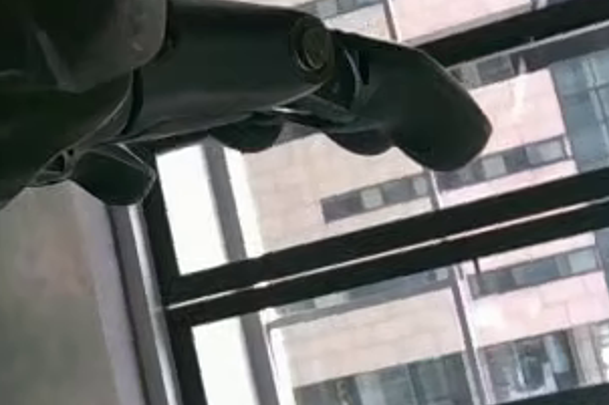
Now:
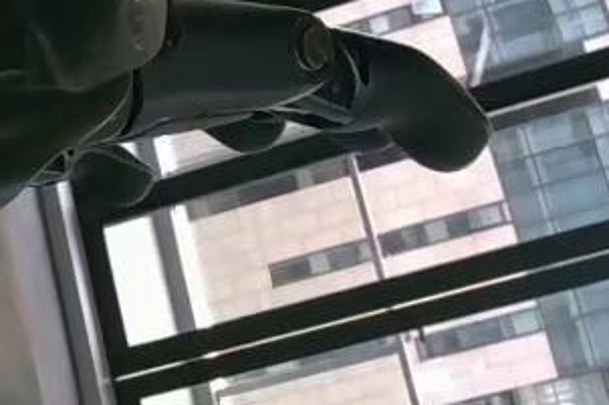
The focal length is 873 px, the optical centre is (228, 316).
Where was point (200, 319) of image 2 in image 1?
[251, 248]
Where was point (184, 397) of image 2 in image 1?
[234, 328]
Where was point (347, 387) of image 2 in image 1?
[398, 324]
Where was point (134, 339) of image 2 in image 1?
[185, 268]
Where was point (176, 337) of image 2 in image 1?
[226, 266]
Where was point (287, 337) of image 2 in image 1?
[337, 267]
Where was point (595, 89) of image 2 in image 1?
out of view
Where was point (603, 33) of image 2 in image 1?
out of view
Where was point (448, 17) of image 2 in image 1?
out of view
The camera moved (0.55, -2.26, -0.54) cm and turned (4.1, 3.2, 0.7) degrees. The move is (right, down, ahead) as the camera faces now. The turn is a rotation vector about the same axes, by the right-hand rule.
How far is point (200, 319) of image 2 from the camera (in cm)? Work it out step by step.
In image 1: (251, 248)
Lens distortion: small
Without the rotation = (251, 248) rotated by (-4.1, -3.2, -0.7) degrees = (202, 311)
Disparity in y = 311 - 319 = -8 px, too small to triangulate
Estimated depth: about 272.8 cm
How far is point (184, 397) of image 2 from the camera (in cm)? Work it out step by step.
In image 1: (234, 328)
Lens distortion: small
Without the rotation = (234, 328) rotated by (-4.1, -3.2, -0.7) degrees = (186, 391)
Disparity in y = 391 - 397 = -6 px, too small to triangulate
Estimated depth: about 273.7 cm
